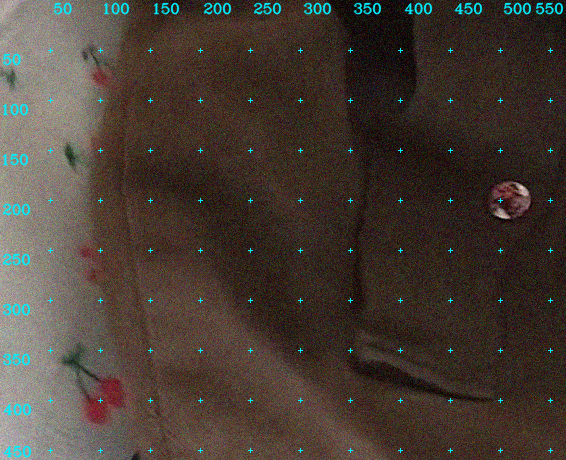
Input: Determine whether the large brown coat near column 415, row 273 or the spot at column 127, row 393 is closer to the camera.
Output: the spot at column 127, row 393
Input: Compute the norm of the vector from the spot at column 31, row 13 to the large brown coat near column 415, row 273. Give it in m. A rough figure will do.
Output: 0.12 metres
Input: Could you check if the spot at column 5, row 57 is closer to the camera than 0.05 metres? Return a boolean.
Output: false
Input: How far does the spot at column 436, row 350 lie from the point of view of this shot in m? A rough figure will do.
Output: 0.13 metres
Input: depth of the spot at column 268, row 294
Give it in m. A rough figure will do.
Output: 0.11 metres
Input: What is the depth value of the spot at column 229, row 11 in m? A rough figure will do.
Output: 0.12 metres
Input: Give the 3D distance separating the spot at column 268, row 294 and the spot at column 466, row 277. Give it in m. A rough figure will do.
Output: 0.06 metres
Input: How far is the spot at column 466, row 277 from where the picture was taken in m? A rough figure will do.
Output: 0.13 metres
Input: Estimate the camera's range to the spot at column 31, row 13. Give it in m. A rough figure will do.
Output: 0.12 metres
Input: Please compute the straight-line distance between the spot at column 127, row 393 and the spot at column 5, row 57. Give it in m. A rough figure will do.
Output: 0.08 metres
